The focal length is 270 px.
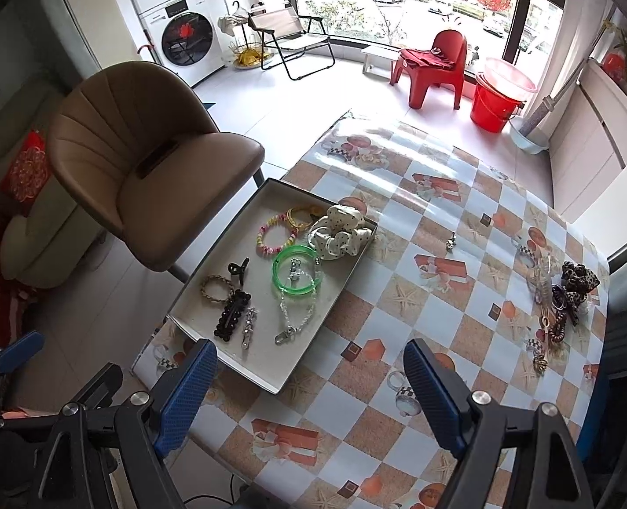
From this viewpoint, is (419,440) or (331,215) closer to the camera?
(419,440)

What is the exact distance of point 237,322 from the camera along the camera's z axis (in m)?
0.381

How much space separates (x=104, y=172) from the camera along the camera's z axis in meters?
0.673

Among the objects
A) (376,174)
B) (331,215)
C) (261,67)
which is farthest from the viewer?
(261,67)

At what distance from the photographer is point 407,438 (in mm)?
297

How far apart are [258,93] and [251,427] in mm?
1978

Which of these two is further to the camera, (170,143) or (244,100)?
(244,100)

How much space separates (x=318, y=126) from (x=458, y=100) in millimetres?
1003

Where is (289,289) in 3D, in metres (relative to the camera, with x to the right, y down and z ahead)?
(-0.035, 0.052, 0.394)

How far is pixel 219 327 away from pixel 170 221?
40.5cm

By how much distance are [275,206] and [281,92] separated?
1582 mm

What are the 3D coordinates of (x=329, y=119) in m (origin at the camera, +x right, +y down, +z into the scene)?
(0.095, -0.799, 1.460)

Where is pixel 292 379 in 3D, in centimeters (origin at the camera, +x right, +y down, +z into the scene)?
(-2.9, 17.4, 34.9)

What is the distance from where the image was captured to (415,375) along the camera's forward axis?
10.3 centimetres

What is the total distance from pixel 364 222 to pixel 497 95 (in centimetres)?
152.8

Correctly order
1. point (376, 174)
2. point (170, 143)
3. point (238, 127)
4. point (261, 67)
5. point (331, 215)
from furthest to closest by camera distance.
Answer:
point (261, 67)
point (238, 127)
point (170, 143)
point (376, 174)
point (331, 215)

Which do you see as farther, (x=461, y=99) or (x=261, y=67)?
(x=261, y=67)

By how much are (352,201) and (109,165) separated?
2.691ft

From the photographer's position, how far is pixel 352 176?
503 mm

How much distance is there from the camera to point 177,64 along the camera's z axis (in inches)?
62.05

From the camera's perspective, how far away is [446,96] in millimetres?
1568

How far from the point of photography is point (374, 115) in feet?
1.908

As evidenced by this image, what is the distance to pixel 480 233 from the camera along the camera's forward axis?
43.4 cm
